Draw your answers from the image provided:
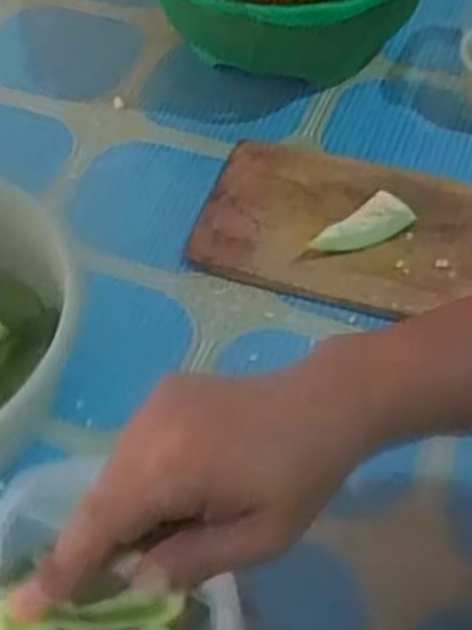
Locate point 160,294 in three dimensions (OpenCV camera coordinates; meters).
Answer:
(-0.059, -0.017, 0.705)

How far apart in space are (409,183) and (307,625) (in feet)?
1.218

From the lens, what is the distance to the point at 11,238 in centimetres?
68.7

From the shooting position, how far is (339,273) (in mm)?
701

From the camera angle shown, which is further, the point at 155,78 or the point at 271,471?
the point at 155,78

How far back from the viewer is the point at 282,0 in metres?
0.718

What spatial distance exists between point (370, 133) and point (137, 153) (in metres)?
0.212

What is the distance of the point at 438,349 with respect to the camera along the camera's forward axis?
1.222 feet

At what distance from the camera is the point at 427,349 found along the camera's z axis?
372 millimetres

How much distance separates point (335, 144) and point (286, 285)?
0.173m

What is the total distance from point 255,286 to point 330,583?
0.241 m

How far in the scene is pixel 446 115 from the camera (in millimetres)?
822

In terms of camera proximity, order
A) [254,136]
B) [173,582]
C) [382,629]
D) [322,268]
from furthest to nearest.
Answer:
[254,136]
[322,268]
[382,629]
[173,582]

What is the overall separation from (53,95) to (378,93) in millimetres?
312

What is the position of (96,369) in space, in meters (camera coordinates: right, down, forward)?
(-0.102, 0.039, 0.652)

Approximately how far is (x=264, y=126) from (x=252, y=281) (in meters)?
0.179

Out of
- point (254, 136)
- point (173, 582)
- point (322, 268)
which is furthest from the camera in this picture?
point (254, 136)

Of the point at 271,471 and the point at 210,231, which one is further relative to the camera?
the point at 210,231

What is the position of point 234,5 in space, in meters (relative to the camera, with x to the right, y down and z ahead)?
(-0.001, -0.251, 0.727)

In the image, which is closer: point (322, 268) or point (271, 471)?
point (271, 471)

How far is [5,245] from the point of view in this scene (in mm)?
686

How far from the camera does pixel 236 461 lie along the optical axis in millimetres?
320

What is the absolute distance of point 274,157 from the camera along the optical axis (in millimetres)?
779
